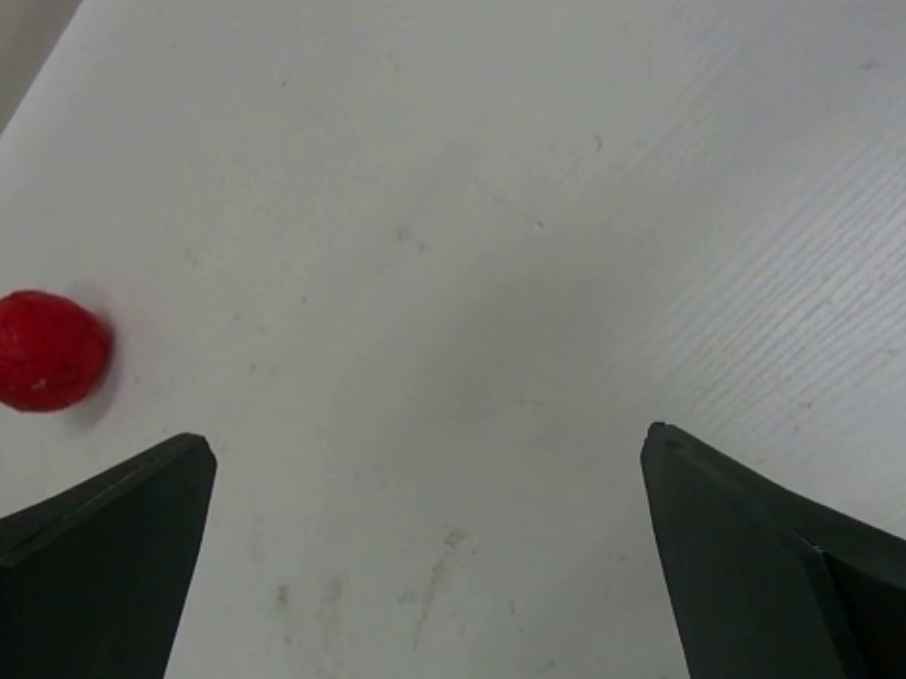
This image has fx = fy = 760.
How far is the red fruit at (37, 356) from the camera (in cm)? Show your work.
Real size ≈ 6.3 cm
Endpoints: (13, 405), (66, 300)
Size in the image = √((66 − 13)² + (405 − 300)²) = 118 px
Distance from the camera = focal length × real size / size in the image = 760 × 6.3 / 118 = 40.6 cm
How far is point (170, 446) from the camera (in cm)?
13.4
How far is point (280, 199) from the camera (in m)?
0.376
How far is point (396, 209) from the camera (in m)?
0.335
